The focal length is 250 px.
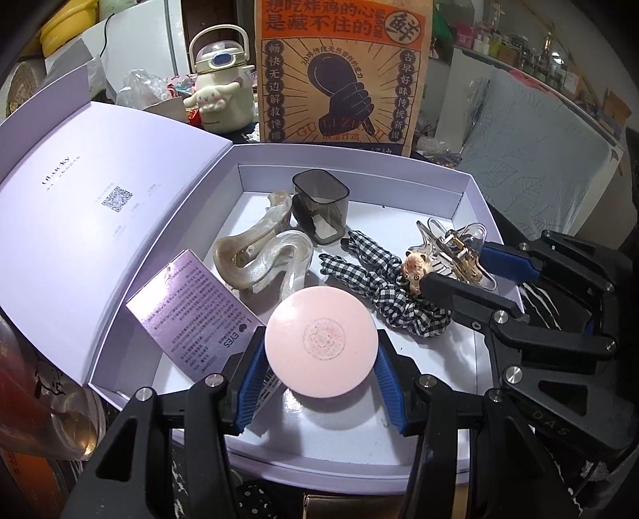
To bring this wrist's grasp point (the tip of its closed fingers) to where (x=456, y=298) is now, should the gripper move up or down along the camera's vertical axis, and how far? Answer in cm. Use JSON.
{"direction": "up", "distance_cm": 2.2}

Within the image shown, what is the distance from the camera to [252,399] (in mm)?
79

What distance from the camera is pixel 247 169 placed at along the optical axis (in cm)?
21.3

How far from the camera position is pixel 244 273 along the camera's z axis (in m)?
0.137

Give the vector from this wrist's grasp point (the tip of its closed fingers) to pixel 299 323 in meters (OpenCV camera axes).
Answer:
(-0.008, -0.012, -0.028)

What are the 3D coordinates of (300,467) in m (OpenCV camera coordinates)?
(-0.008, 0.085, 0.080)

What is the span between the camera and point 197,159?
0.166 m

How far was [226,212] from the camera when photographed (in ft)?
0.682

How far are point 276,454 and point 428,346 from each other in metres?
0.115

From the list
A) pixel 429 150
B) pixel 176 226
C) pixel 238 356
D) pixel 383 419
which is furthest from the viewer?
pixel 429 150

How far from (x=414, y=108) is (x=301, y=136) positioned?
112 millimetres

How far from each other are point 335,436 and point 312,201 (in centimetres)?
15.0

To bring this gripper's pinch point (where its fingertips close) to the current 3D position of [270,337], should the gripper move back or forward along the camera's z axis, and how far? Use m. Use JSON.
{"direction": "back", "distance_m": 0.031}

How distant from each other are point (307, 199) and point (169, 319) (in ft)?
0.386

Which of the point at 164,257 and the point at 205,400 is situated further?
the point at 164,257

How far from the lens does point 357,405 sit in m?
0.126

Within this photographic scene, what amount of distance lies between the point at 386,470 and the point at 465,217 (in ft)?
0.662

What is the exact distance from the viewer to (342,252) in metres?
0.190

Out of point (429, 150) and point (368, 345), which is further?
point (429, 150)

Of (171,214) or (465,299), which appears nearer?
(465,299)

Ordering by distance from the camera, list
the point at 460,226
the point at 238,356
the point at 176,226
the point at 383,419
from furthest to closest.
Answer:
the point at 460,226, the point at 176,226, the point at 383,419, the point at 238,356

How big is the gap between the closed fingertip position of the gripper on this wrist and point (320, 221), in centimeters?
8.3

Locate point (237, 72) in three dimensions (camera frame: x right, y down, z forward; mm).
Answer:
(-120, -290, 259)

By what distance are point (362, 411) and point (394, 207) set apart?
180 mm

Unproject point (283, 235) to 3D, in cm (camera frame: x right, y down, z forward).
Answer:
(-2.2, -2.2, 15.3)

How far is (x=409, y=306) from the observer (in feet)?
0.447

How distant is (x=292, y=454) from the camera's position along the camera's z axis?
0.107 metres
